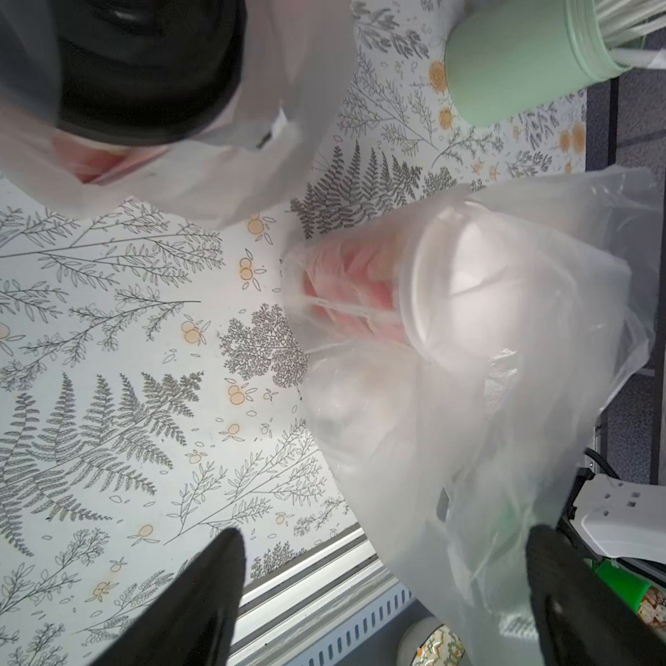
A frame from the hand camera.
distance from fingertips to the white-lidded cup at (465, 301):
116 mm
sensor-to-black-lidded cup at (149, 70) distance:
107 mm
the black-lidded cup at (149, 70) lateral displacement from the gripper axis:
66 mm to the left
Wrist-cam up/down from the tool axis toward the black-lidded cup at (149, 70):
Up
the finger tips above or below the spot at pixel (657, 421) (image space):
Below
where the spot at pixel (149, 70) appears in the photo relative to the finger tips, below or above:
Above
